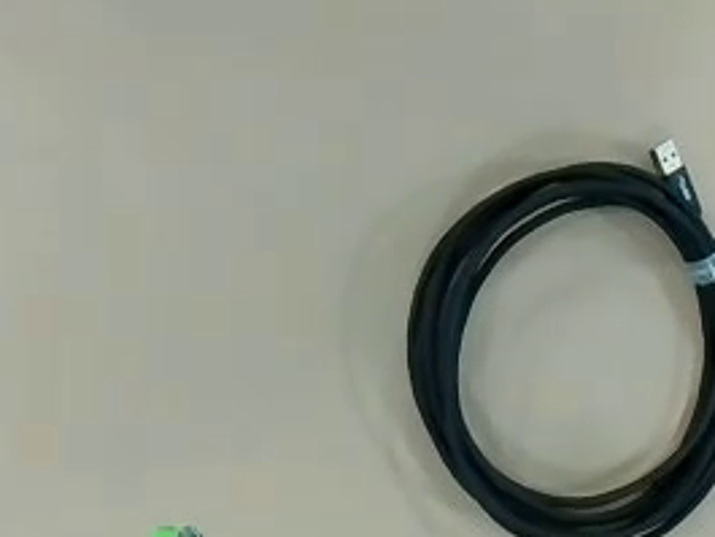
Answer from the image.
How far does the camera sit from the spot at [327, 201]?
A. 225 mm
B. 642 mm
C. 380 mm
-> C.
Find the distance between the spot at [513, 365] and the camera.
A. 75 mm
B. 129 mm
C. 383 mm
D. 223 mm
-> C.
I need to know if the spot at [31, 371] is closer than 700 mm to the camera.
A. Yes
B. No
-> A.
How far away from the viewer does the spot at [114, 362] sit?
A. 193 mm
B. 375 mm
-> B.
Depth reading at the spot at [678, 120]?
A. 791 mm
B. 1616 mm
C. 387 mm
-> C.
